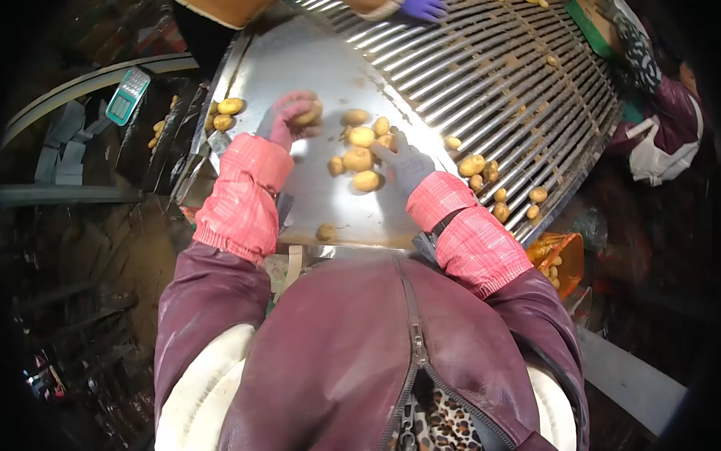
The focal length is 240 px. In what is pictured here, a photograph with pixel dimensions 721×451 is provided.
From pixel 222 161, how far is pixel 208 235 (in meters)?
0.110

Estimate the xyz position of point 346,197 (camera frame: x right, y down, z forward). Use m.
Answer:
(-0.029, -0.058, 0.490)

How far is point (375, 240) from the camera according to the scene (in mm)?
485

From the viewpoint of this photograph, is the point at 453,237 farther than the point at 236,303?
Yes

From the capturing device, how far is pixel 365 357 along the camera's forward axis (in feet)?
0.444

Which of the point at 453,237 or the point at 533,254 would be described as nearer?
the point at 453,237

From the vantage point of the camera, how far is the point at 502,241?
0.294m

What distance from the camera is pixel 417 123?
1.559 ft

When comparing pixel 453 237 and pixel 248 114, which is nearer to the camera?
pixel 453 237

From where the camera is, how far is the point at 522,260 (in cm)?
27.1

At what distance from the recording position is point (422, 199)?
1.235 ft

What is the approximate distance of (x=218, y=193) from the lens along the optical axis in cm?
29.8

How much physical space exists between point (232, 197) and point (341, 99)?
12.96 inches

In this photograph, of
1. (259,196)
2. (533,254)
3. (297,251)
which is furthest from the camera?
(533,254)

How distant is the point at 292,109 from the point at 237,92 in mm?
293

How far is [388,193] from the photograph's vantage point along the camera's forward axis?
1.555ft

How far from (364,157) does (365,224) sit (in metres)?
0.134

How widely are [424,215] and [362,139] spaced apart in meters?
0.195

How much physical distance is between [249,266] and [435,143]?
16.90 inches

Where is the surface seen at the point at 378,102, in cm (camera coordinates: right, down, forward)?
(4.0, -26.5, 46.9)

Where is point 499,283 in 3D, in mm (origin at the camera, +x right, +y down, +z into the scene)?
(186, 78, 278)

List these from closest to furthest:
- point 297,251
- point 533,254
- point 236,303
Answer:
point 236,303
point 297,251
point 533,254

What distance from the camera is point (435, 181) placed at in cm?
36.6
